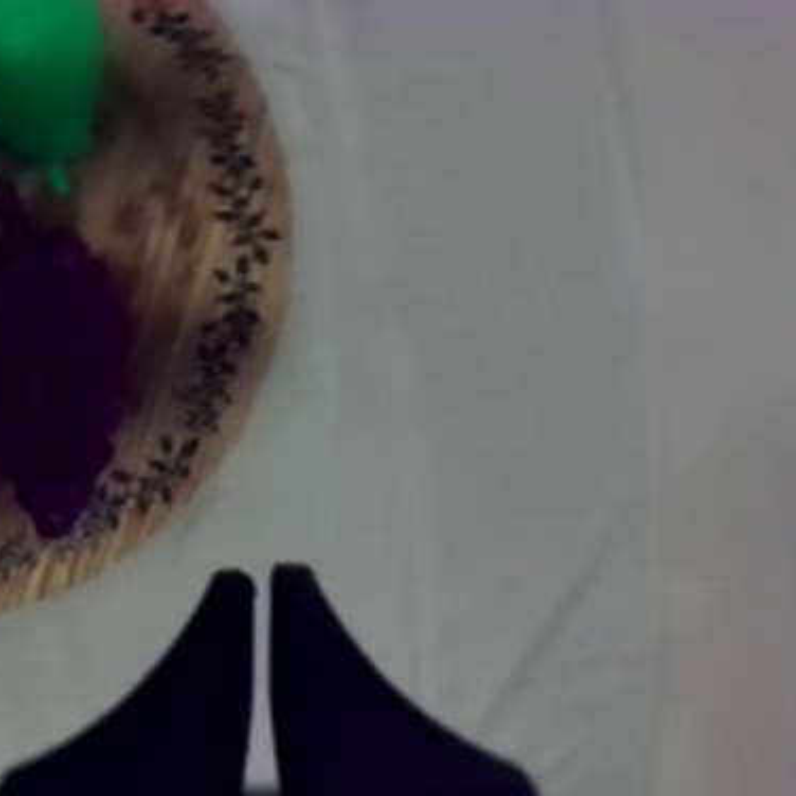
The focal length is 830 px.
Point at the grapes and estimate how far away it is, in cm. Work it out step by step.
Position in the image: (47, 373)
Endpoints: (6, 479), (69, 235)
Apparent size = √((69 - 6)² + (479 - 235)²) = 252 px
Real size ≈ 8.9 cm
Distance from the camera = focal length × real size / apparent size = 830 × 8.9 / 252 = 29.3 cm
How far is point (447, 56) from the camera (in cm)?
37.9
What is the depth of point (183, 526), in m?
0.345
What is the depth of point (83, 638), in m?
0.330
